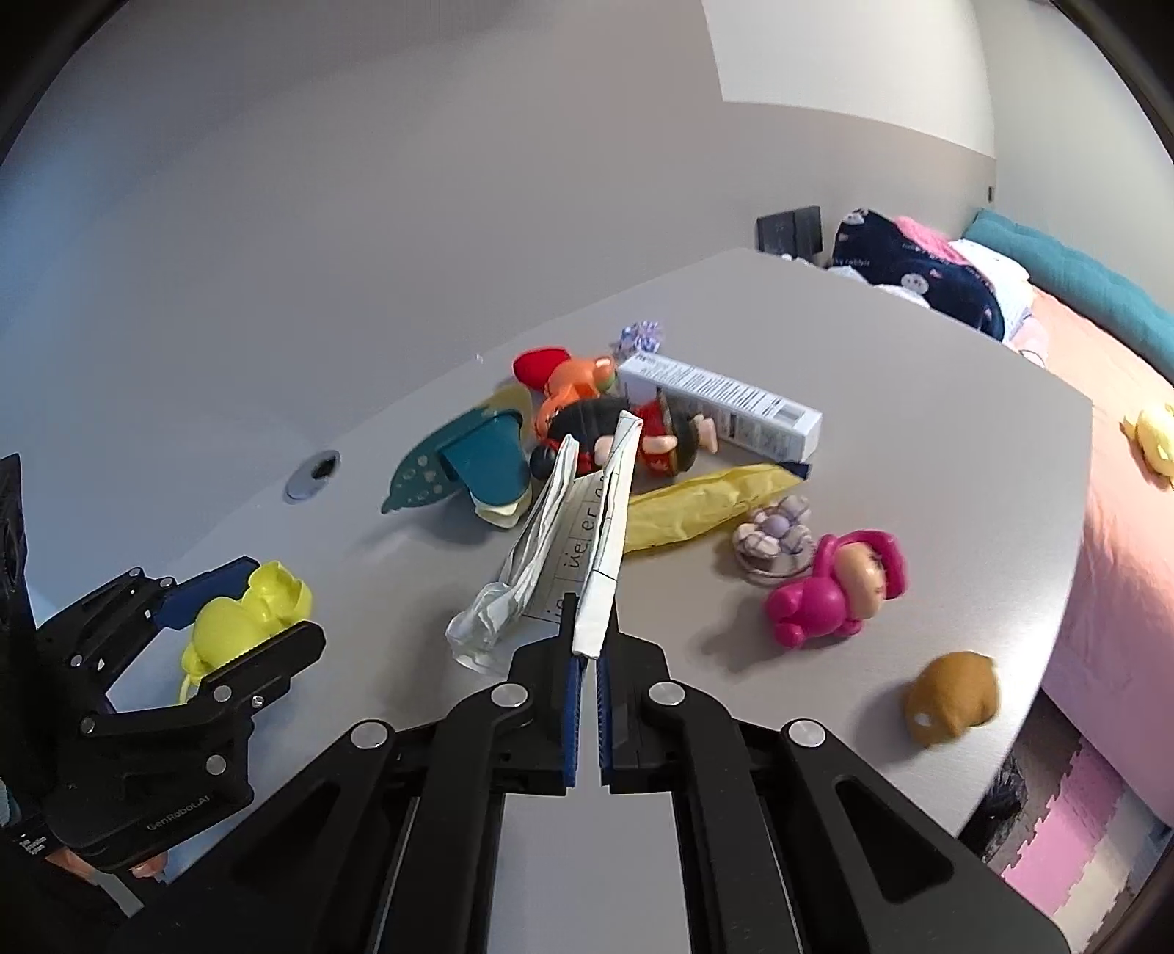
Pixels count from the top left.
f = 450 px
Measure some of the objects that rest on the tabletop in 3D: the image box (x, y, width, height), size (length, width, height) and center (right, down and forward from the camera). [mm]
- pink toy figure: [765, 530, 142, 118], [66, 33, 37], [105, 50, 167] mm

